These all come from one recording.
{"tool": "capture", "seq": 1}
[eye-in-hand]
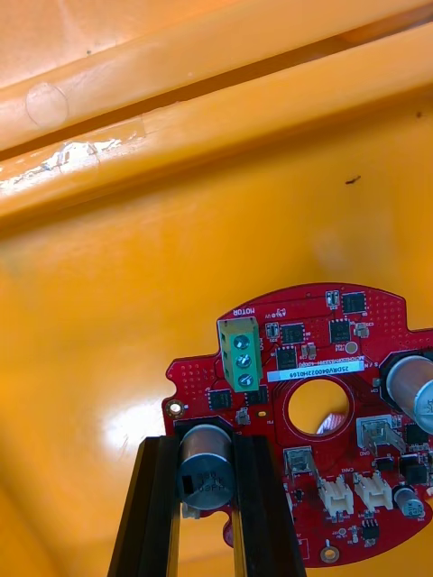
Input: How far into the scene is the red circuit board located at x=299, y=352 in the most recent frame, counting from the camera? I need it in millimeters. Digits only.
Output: 108
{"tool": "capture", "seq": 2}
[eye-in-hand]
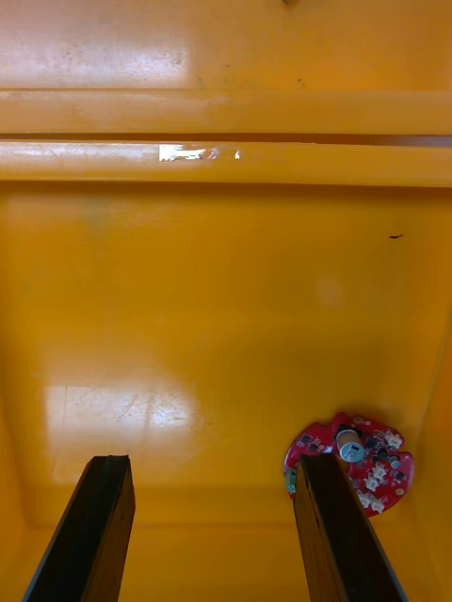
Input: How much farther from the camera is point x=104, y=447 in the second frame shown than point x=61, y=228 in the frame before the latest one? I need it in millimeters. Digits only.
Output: 92
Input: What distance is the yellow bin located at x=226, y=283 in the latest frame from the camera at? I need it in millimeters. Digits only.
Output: 228
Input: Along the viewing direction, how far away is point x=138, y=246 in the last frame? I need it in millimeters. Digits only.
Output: 219
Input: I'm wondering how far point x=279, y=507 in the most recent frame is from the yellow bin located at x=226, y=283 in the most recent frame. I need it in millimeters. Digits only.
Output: 193
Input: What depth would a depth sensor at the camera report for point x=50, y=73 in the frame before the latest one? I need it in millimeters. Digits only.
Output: 99
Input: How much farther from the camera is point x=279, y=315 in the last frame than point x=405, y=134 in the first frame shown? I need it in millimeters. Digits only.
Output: 68
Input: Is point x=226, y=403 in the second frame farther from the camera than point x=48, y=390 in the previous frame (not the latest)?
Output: yes
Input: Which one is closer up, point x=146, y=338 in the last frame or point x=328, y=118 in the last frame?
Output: point x=328, y=118 in the last frame
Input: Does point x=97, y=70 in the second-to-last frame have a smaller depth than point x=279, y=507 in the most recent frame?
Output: yes
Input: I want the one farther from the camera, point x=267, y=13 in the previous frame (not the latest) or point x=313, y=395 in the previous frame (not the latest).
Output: point x=313, y=395 in the previous frame (not the latest)
